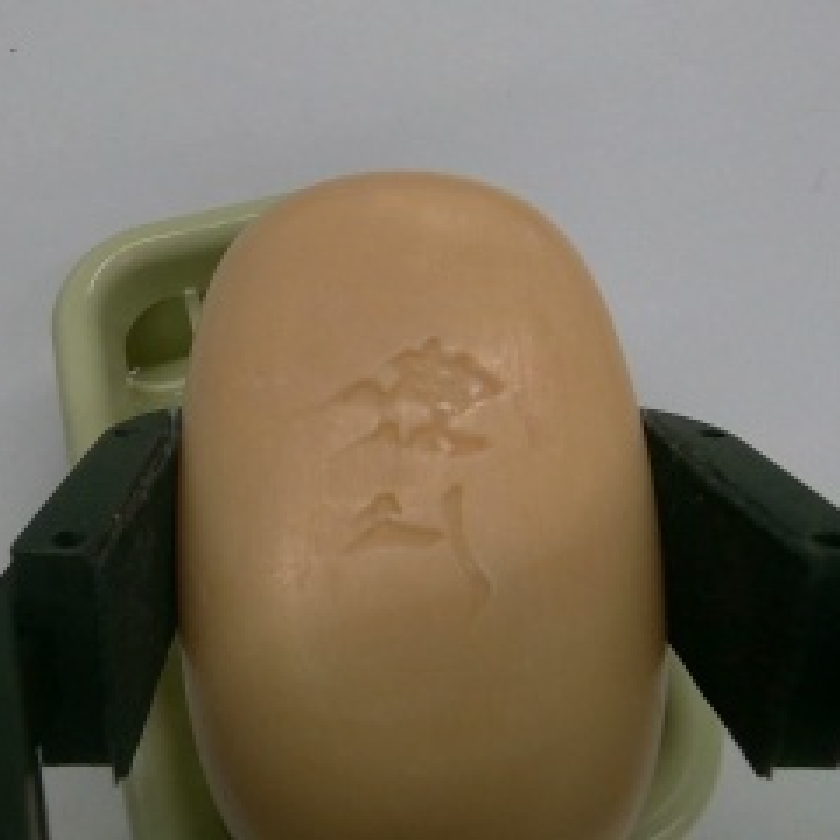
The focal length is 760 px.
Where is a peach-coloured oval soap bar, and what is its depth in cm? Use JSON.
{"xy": [425, 593], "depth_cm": 7.3}
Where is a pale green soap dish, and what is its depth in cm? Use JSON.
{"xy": [134, 288], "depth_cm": 14.3}
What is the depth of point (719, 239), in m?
0.180
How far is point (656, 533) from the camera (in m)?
0.086
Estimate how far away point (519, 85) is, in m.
0.200
